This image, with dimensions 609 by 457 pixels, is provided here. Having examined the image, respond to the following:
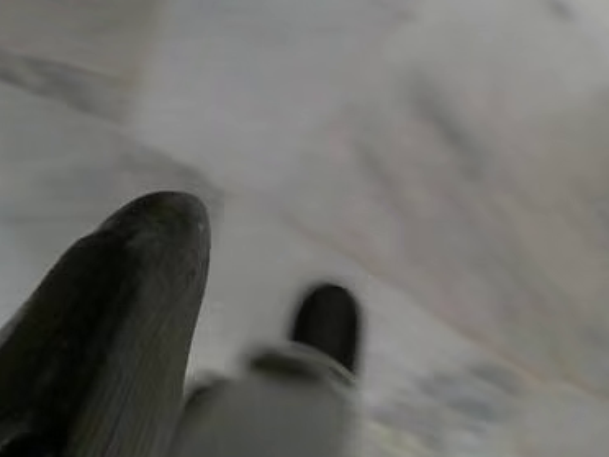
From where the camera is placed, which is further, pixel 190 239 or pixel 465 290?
pixel 465 290

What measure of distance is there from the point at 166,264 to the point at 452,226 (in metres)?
0.594

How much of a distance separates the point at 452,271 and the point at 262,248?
18.8 centimetres

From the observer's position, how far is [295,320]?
0.664m

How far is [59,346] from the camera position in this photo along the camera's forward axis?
63 mm

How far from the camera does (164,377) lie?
8.7 cm

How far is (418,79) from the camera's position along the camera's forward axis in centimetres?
66.0

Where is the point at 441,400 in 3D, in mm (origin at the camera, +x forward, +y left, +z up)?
(655, -131, -163)

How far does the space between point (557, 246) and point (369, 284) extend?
0.616 ft

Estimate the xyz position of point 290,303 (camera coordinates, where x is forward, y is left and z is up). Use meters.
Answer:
(0.666, 0.014, -0.072)

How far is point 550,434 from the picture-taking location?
25.58 inches

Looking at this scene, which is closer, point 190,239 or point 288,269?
point 190,239

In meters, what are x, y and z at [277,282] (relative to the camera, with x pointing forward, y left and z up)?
(0.667, 0.027, -0.052)

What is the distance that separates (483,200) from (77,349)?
623 mm

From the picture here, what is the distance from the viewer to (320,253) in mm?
664

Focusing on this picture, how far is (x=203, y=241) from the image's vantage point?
105 mm

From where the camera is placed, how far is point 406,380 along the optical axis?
25.88 inches

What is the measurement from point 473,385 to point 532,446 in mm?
79

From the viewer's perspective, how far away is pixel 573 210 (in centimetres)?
64.8

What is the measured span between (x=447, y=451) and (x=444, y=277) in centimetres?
16.4
